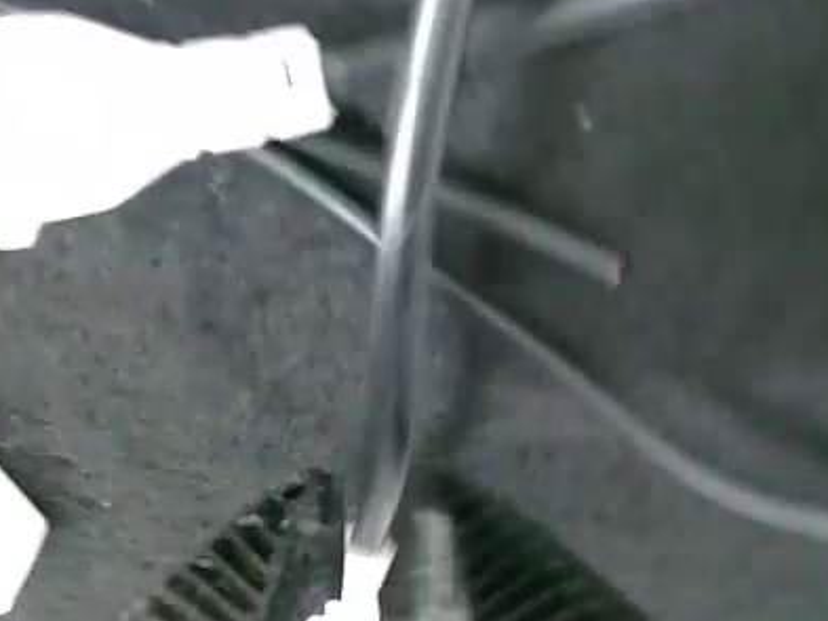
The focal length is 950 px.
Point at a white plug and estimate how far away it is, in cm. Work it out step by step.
Position in the image: (66, 112)
Edge pixels: (53, 221), (70, 15)
Apparent size = sqrt((70 - 53)^2 + (221 - 15)^2) = 207 px
True size: about 2.3 cm
Depth = focal length * true size / apparent size = 950 * 2.3 / 207 = 10.6 cm
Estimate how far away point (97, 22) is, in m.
0.110
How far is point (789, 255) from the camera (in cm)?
12.3
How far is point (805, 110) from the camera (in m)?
0.111
